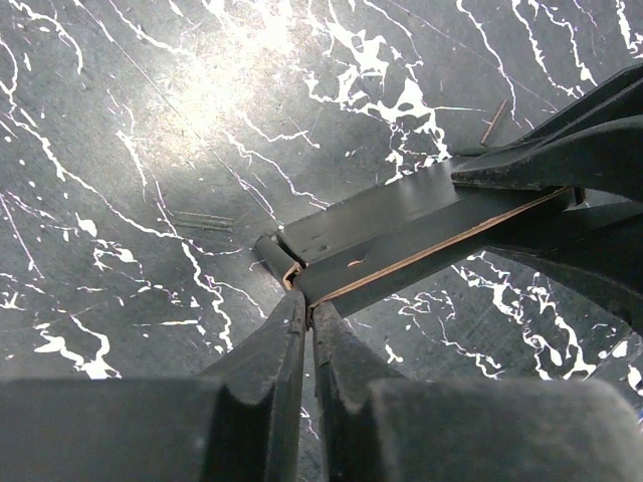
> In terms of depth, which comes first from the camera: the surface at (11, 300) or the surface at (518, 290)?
The surface at (11, 300)
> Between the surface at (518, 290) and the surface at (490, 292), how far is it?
2.2 cm
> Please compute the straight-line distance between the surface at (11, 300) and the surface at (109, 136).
9.2 cm
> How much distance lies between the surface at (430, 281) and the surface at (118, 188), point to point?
18.2 cm
